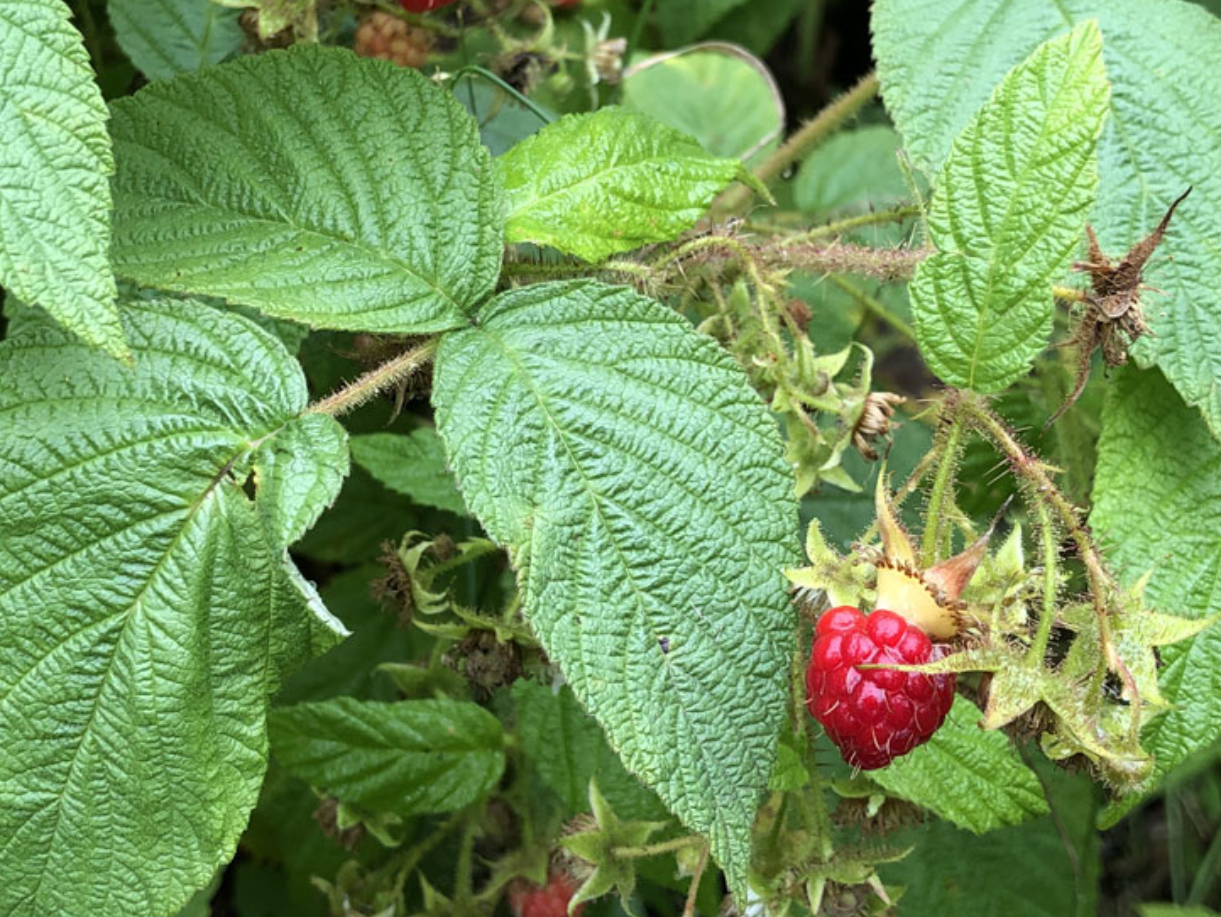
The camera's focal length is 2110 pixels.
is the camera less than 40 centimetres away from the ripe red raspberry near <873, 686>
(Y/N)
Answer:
Y
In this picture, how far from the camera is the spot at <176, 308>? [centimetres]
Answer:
approximately 26.0 centimetres
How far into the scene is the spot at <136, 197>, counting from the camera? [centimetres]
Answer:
approximately 27.3 centimetres
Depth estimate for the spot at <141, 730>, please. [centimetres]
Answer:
approximately 23.9 centimetres
